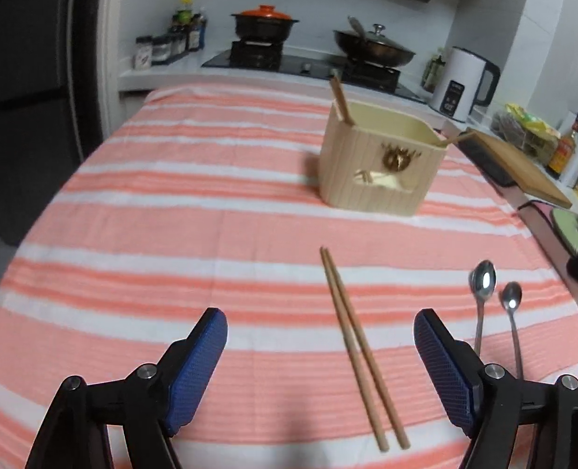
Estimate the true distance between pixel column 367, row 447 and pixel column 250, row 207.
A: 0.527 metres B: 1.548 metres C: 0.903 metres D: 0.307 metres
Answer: D
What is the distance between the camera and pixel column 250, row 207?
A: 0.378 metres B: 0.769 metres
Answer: A
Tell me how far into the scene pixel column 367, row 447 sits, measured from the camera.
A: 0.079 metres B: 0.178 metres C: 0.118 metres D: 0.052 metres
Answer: B
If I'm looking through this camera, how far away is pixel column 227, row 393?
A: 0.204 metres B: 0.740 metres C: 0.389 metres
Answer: A
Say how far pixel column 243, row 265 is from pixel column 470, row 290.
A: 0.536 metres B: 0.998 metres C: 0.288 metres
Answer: C
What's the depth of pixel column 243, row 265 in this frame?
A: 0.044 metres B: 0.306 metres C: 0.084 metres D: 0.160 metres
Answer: B
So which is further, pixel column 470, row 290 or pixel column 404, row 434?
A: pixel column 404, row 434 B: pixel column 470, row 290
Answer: B
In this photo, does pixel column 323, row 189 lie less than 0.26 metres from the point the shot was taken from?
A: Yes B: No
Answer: B
